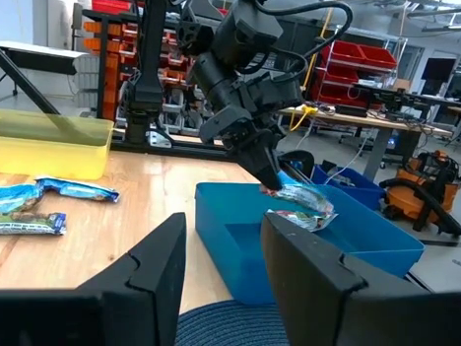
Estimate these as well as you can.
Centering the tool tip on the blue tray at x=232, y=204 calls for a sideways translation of 4.8 cm to the right.
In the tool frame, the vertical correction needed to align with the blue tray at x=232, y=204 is 17.3 cm down.
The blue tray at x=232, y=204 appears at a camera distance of 50.4 cm.
